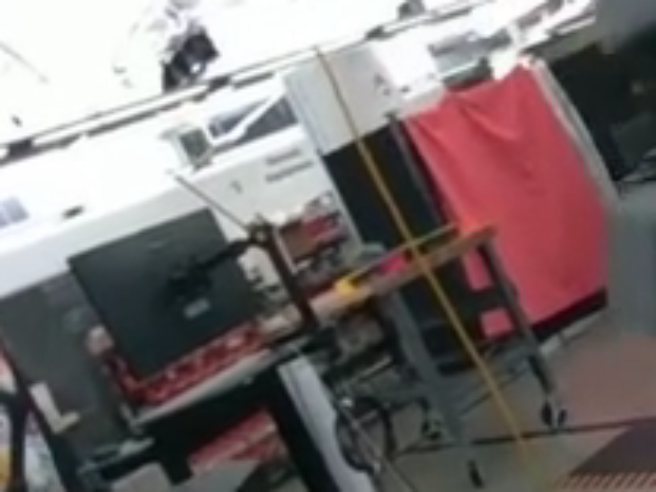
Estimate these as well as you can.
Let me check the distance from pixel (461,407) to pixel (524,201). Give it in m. Around 1.24 m.
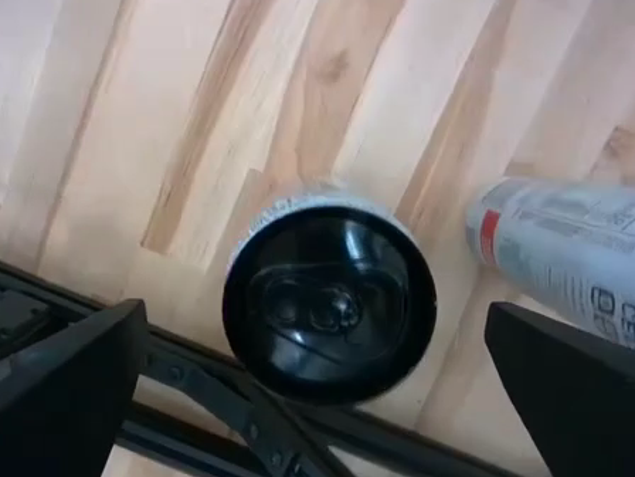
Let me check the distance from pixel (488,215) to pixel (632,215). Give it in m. Around 0.09 m.
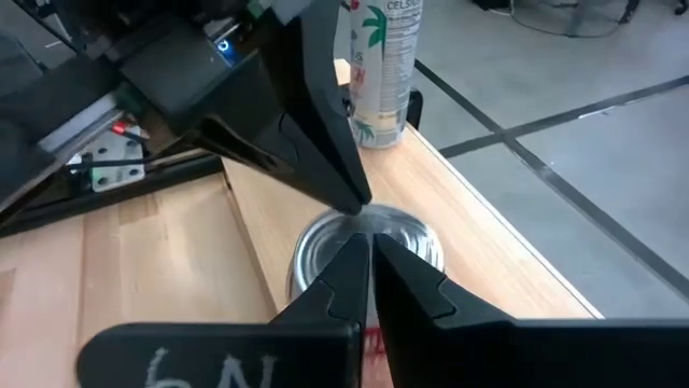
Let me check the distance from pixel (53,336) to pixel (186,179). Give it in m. Around 0.18 m.
